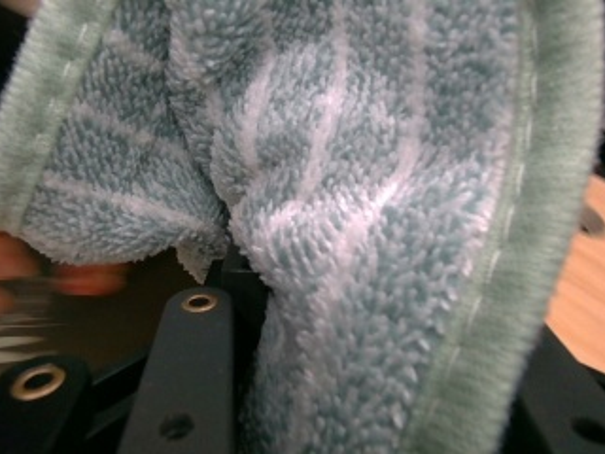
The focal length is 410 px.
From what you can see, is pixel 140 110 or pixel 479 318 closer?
pixel 479 318

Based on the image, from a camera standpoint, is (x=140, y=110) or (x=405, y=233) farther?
(x=140, y=110)

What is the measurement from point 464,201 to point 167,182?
0.068 meters

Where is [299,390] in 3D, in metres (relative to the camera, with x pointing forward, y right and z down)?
(0.068, -0.001, 0.027)

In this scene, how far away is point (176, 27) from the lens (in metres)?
0.081

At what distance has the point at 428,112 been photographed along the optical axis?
0.065m

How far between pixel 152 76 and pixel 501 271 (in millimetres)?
77

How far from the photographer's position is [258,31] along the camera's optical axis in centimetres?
7.9

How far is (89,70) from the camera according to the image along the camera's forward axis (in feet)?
0.265

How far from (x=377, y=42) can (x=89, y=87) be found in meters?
0.057

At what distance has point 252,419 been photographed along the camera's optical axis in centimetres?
7.7

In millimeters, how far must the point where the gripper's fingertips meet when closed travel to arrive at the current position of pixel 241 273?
33

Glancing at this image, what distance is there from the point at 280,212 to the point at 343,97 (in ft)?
0.076

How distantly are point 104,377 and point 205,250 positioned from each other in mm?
44

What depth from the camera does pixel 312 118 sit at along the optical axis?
7.4cm

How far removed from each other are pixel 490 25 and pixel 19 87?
8.4 centimetres

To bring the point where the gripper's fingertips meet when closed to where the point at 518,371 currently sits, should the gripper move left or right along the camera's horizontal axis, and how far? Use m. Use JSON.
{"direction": "right", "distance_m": 0.024}

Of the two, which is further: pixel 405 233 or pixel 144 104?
pixel 144 104

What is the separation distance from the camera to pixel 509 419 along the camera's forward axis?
0.199 feet

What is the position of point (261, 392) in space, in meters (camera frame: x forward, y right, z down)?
(0.076, -0.008, 0.031)

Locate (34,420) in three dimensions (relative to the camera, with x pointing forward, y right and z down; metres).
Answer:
(0.054, -0.036, 0.026)

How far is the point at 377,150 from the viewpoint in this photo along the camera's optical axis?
0.068 m

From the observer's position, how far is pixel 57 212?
0.296 ft

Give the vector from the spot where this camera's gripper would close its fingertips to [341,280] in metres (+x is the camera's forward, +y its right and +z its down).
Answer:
(-0.048, 0.000, 0.000)

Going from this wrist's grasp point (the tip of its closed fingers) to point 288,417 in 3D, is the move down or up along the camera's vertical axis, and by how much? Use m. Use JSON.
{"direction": "down", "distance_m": 0.024}
